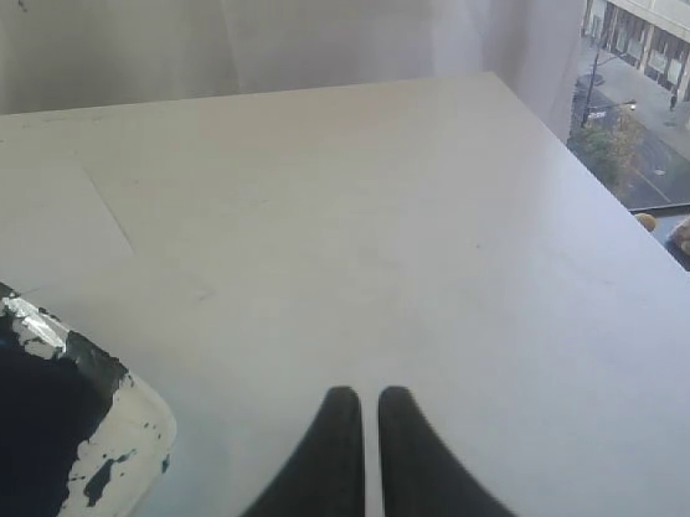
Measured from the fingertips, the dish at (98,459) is 23.1 centimetres away.
